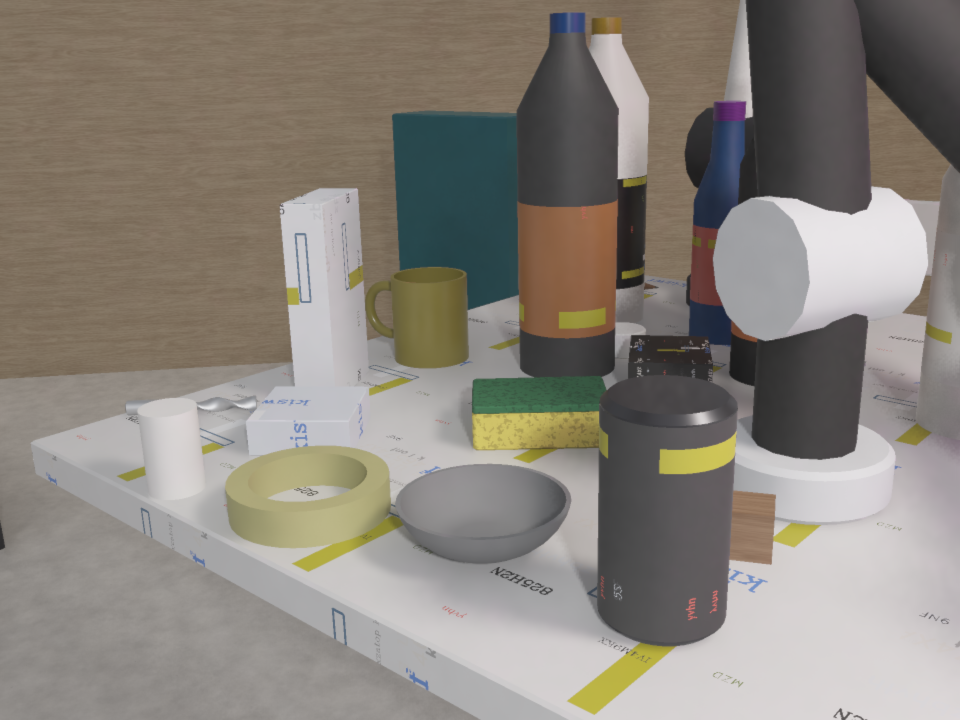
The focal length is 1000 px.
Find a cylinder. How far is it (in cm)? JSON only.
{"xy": [172, 448], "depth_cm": 65.9}
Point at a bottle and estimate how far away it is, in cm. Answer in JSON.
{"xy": [567, 210], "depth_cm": 84.0}
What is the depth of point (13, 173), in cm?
373.7
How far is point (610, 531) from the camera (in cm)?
48.7
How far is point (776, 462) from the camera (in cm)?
61.7
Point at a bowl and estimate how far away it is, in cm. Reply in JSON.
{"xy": [483, 511], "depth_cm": 62.7}
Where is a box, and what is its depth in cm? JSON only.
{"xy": [325, 288], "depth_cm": 81.1}
